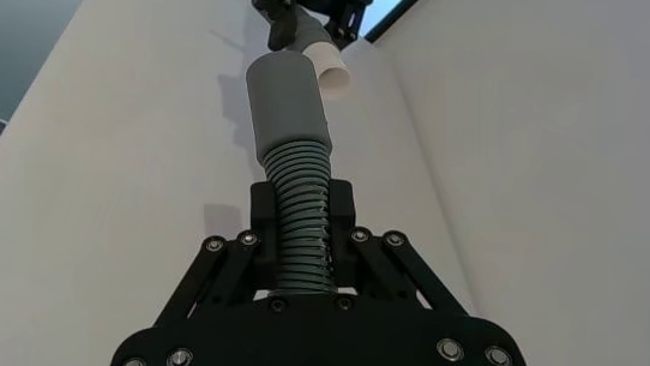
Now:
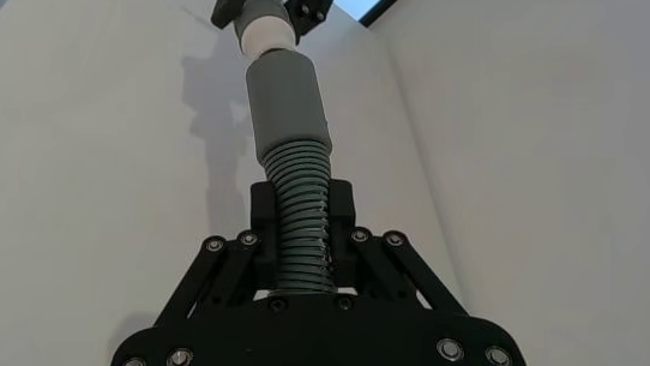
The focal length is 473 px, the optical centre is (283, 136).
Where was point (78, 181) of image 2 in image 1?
[142, 187]
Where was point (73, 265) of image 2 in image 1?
[147, 258]
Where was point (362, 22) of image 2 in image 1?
[368, 37]
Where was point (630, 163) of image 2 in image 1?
[624, 162]
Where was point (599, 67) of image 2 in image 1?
[592, 75]
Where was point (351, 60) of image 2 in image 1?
[361, 74]
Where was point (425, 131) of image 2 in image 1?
[432, 138]
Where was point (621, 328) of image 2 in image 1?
[622, 312]
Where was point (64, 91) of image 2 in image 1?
[122, 109]
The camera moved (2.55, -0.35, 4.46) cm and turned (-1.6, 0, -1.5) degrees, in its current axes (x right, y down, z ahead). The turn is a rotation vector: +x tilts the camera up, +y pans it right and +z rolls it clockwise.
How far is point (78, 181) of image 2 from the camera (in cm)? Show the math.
Same point in image 1: (142, 187)
Lens distortion: small
Corrected for the turn = (142, 187) rotated by (1.6, 0, 1.5) degrees = (141, 170)
Disparity in x = 141 - 78 = 63 px
Pixels from centre = 141 - 283 = -142 px
Depth = (focal length * move right - pixels from centre * move ahead) / disparity = (473 * 2.55 - (-142) * 4.46) / 63 = (1206.15 - (-633.32)) / 63 = 1839.47 / 63 = 29.2 cm
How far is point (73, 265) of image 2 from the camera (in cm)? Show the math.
Same point in image 1: (147, 258)
Lens distortion: small
Corrected for the turn = (147, 258) rotated by (1.6, 0, 1.5) degrees = (145, 240)
Disparity in x = 145 - 73 = 72 px
Pixels from centre = 145 - 283 = -138 px
Depth = (focal length * move right - pixels from centre * move ahead) / disparity = (473 * 2.55 - (-138) * 4.46) / 72 = (1206.15 - (-615.48)) / 72 = 1821.63 / 72 = 25.3 cm
